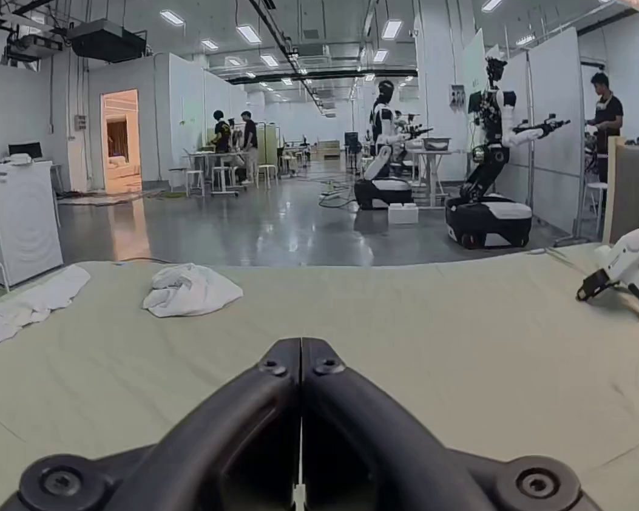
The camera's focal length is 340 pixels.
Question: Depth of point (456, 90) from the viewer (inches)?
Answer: 203.4 inches

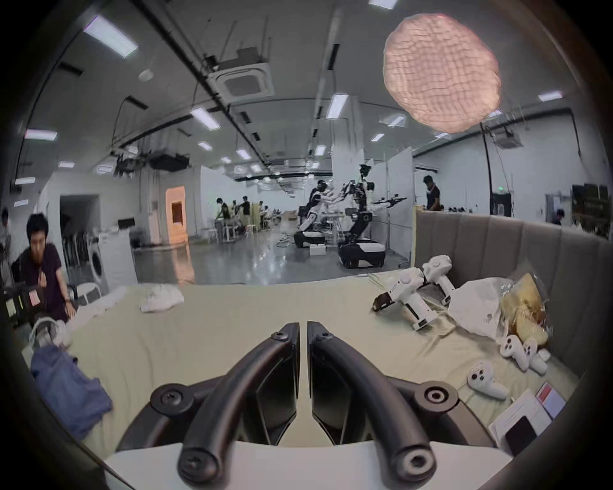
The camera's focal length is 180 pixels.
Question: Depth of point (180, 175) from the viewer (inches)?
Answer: 224.9 inches

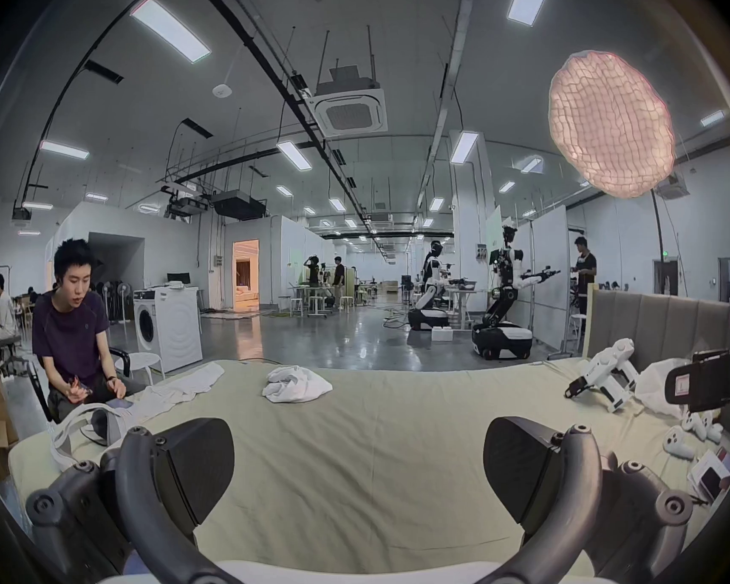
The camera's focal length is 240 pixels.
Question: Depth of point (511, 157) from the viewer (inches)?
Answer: 216.9 inches

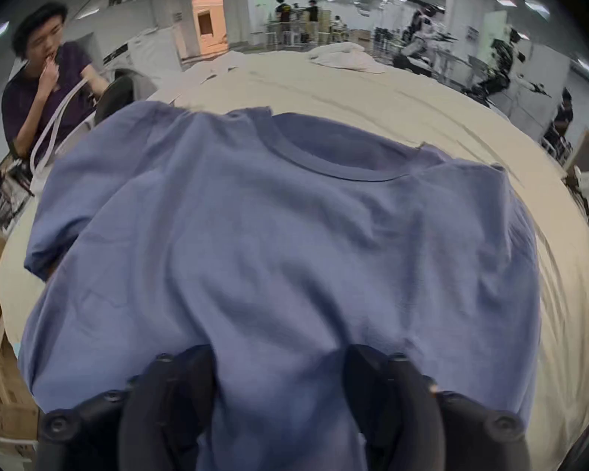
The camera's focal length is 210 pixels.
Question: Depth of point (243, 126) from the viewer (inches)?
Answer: 7.8 inches

